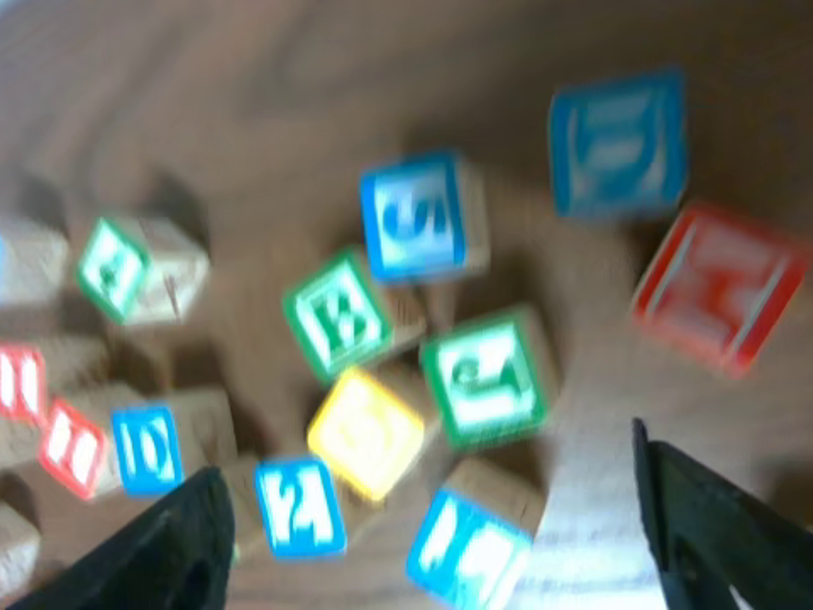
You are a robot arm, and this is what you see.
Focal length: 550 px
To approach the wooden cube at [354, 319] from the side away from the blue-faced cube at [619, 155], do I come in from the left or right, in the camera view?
left
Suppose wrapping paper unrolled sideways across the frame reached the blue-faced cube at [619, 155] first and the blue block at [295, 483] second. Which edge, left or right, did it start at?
right
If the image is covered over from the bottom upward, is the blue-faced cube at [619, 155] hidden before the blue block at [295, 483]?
no
